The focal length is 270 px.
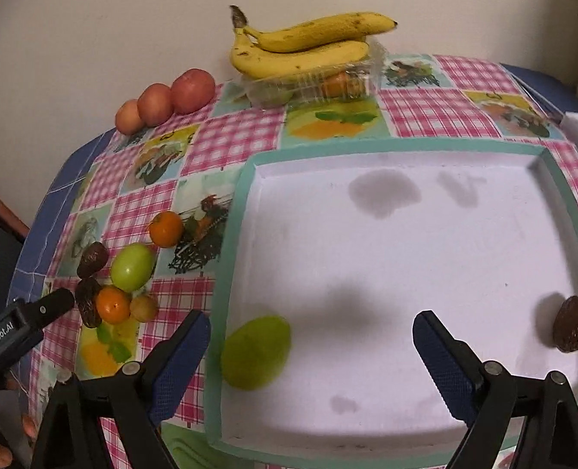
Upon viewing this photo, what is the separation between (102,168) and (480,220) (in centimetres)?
55.6

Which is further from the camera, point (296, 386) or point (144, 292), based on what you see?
point (144, 292)

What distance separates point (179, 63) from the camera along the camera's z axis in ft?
1.284

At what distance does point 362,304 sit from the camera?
0.166m

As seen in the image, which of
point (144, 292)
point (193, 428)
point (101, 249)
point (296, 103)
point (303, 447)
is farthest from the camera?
point (296, 103)

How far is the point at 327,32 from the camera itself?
251 millimetres

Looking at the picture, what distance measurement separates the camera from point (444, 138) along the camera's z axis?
0.183 metres

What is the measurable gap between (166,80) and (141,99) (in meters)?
0.086

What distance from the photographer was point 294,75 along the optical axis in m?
0.253

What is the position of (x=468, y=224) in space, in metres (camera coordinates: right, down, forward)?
(0.137, -0.009, 0.170)

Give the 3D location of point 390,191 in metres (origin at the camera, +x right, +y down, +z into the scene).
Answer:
(0.082, -0.035, 0.202)

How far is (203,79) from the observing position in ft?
1.159

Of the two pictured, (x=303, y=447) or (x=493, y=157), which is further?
(x=493, y=157)

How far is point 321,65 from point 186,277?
0.259 m

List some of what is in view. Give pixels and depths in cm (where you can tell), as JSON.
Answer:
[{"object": "blurred green fruit", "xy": [256, 352], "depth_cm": 13.7}, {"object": "white tray", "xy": [397, 246], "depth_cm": 17.9}, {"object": "dark date", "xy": [573, 330]}]

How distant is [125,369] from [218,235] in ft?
0.574

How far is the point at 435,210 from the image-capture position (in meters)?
0.183

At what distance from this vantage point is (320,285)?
181 mm
